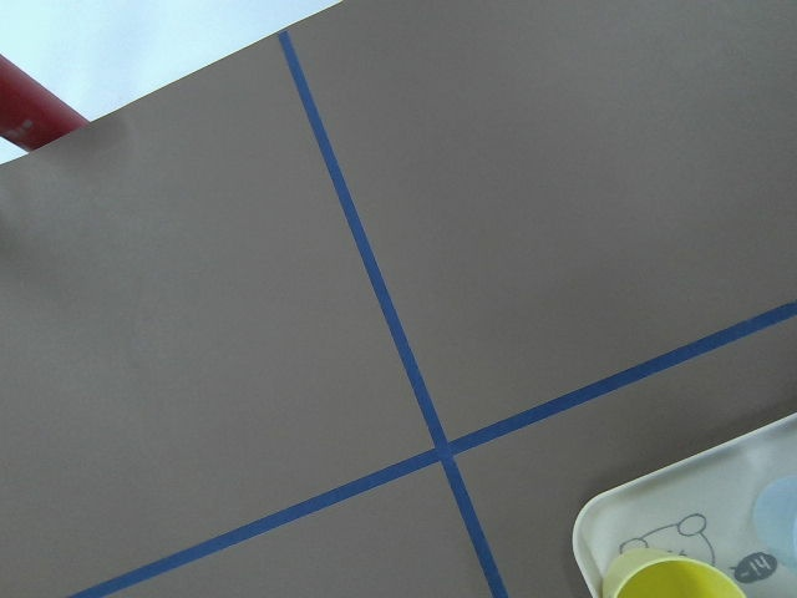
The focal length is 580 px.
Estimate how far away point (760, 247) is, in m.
0.416
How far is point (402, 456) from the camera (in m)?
0.430
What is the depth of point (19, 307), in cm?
51.7
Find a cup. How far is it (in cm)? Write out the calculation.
Location: (776, 505)
Edge pixels: (775, 481), (775, 556)
Size in pixels = 556 − 481 = 75 px
Actual size ≈ 4.7 cm
Depth = focal length × actual size ÷ size in pixels = 580 × 4.7 ÷ 75 = 36.3 cm
